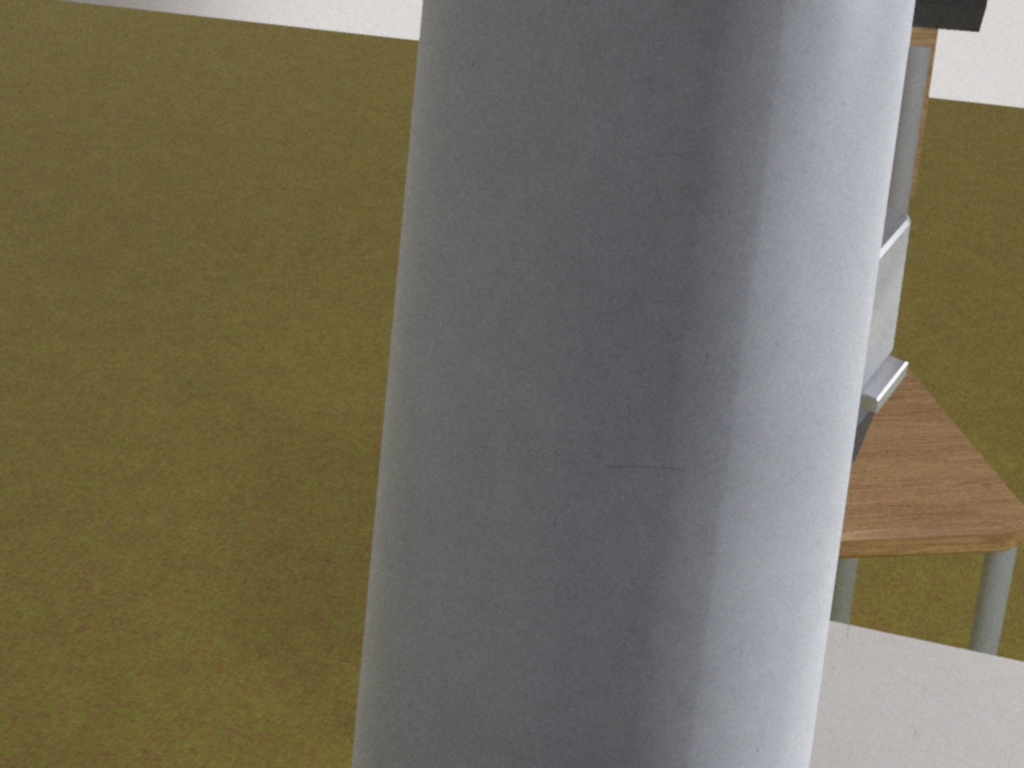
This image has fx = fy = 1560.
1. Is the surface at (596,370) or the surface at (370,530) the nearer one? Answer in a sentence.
Of the surface at (596,370) and the surface at (370,530), nearest the camera position is the surface at (596,370).
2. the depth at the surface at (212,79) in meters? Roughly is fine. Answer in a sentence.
The photo places the surface at (212,79) at a depth of 4.7 m.
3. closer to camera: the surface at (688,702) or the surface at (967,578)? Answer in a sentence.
Of the surface at (688,702) and the surface at (967,578), the lower depth value goes to the surface at (688,702).
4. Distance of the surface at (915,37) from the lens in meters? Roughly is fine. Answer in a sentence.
The surface at (915,37) has a depth from the camera of 1.7 m.
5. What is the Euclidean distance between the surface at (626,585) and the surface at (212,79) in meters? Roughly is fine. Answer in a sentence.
The surface at (212,79) lies at a distance from the surface at (626,585) of about 4.6 m.
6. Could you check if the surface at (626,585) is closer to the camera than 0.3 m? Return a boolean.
true
